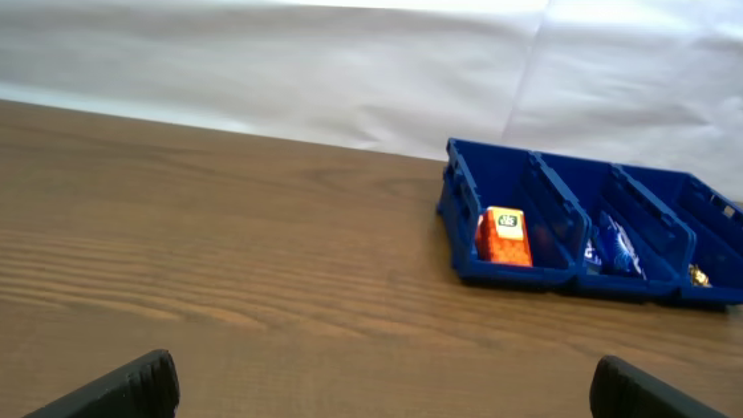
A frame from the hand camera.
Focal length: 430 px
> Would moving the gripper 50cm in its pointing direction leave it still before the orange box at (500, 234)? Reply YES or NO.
NO.
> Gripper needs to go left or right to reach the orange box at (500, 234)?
Right.
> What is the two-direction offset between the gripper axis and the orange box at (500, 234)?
Right: 9.6cm, down: 11.0cm.
